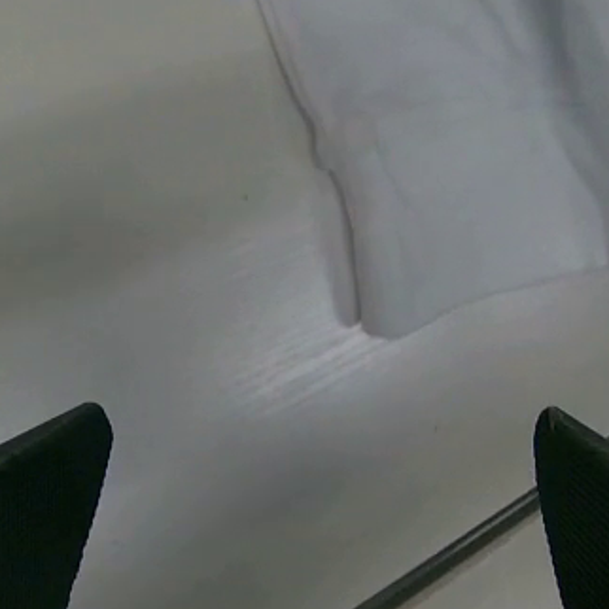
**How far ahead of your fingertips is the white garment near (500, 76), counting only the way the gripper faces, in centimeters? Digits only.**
17.2

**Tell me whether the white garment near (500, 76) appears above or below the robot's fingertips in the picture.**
above

